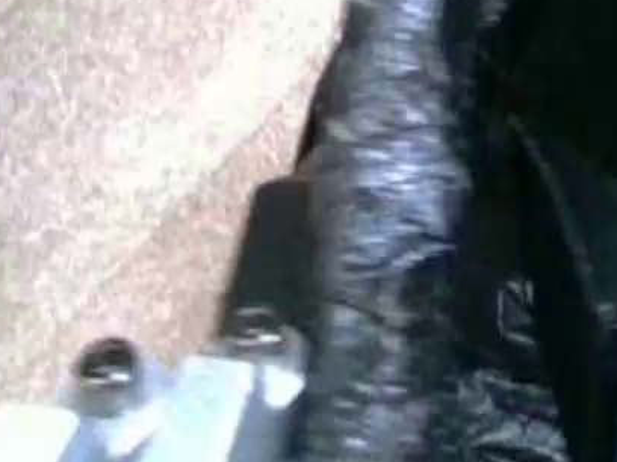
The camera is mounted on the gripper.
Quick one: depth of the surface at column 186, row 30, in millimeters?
427
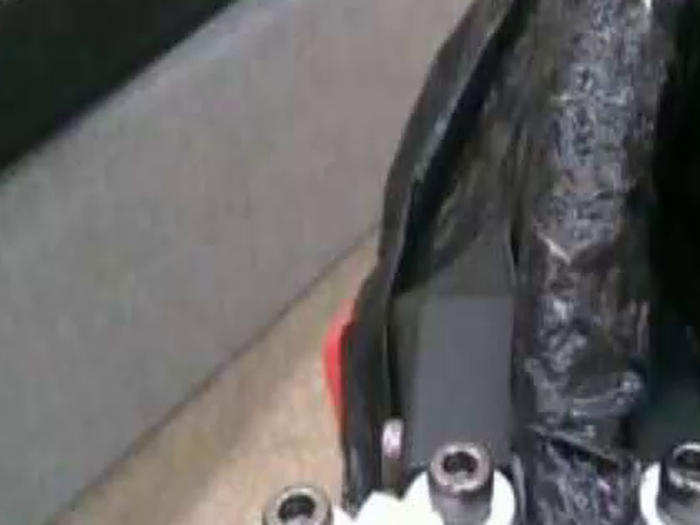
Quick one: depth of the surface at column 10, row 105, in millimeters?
402
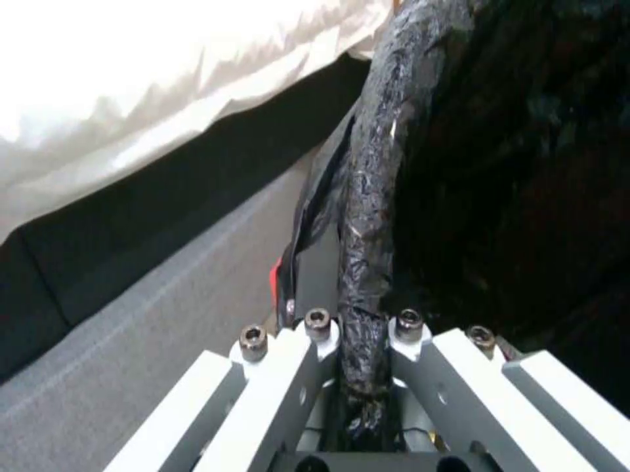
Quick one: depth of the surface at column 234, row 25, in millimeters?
369
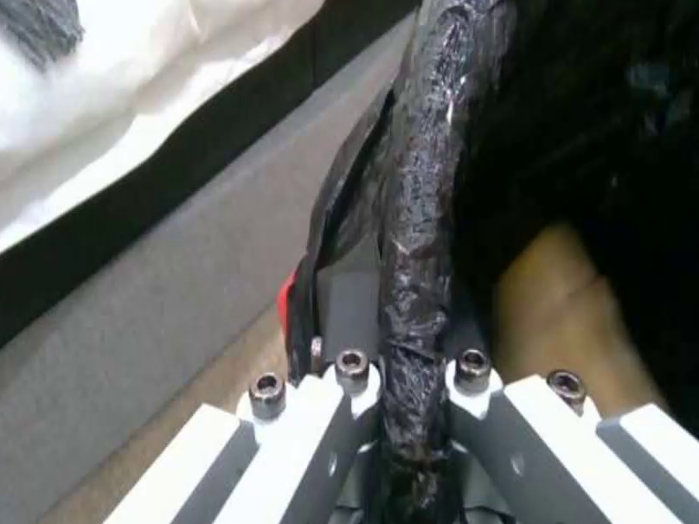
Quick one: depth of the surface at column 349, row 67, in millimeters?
651
